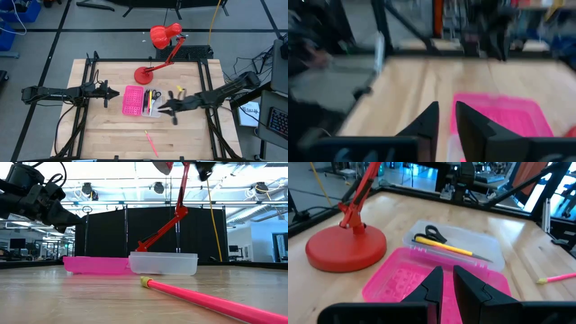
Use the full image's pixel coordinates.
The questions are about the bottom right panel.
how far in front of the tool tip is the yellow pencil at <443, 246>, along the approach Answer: That'd be 217 mm.
